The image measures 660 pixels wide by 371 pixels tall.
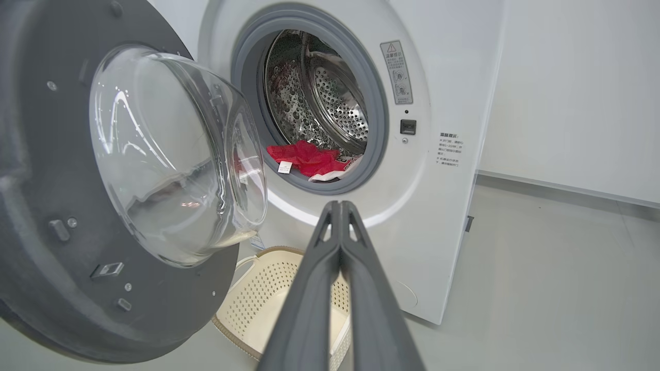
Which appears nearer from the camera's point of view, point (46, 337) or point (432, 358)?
point (46, 337)

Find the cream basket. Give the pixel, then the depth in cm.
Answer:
[268,289], 60.9 cm

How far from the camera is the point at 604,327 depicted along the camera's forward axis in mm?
464

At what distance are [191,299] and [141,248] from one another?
9.1 cm

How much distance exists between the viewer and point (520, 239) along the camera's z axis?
668mm

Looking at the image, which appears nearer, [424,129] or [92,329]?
[92,329]

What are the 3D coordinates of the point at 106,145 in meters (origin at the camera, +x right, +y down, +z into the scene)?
(-0.169, -0.030, 0.194)

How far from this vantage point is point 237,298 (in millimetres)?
534

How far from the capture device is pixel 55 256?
0.15 m

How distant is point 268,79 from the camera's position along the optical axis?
53.9cm

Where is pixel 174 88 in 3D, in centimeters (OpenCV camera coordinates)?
(-15.1, -9.5, 25.2)

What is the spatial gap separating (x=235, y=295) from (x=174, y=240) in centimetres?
33.2

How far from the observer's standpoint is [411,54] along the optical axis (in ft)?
0.92

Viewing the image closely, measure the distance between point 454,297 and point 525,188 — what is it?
0.51 metres

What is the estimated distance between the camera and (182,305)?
256 millimetres

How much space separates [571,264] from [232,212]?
0.77 meters

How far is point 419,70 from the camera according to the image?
0.928 ft

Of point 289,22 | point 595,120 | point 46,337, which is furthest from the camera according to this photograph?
point 595,120
